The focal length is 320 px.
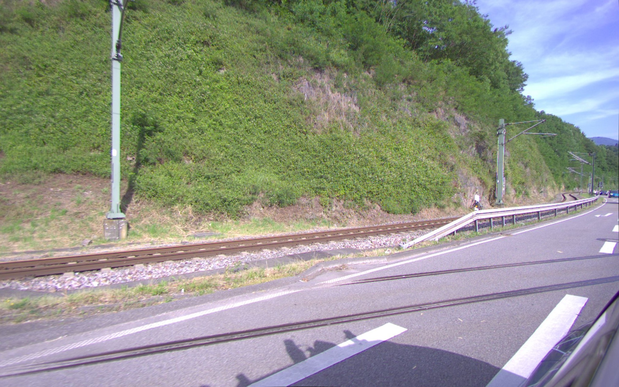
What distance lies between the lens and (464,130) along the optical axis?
31.4 meters

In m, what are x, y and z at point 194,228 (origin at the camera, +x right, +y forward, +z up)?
(-4.10, 11.87, -1.38)

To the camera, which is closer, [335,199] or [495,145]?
[335,199]

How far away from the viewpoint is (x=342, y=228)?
1268 centimetres

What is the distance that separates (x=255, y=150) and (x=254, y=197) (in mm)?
4307

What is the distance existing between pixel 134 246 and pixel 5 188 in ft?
17.3

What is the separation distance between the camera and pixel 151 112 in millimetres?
14664

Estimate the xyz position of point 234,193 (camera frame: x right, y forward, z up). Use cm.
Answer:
(-298, 1352, -15)

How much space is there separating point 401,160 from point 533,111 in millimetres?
49865

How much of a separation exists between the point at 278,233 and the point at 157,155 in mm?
6536

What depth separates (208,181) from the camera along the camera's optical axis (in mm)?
14148

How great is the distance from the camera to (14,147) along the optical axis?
40.5 feet

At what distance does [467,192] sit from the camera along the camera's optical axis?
25.8 m

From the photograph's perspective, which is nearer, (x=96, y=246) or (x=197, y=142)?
(x=96, y=246)

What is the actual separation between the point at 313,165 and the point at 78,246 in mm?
11480

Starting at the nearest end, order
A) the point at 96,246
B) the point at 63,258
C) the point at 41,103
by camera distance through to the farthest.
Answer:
1. the point at 63,258
2. the point at 96,246
3. the point at 41,103

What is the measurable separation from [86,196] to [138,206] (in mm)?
1696

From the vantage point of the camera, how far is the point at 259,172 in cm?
1560

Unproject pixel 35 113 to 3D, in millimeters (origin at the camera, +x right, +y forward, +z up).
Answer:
(-11686, 13847, 3182)

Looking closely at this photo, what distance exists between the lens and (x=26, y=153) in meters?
12.2

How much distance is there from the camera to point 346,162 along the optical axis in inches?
752

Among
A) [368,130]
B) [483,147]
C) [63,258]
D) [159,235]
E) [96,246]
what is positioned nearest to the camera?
[63,258]

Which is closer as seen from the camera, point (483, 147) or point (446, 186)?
point (446, 186)
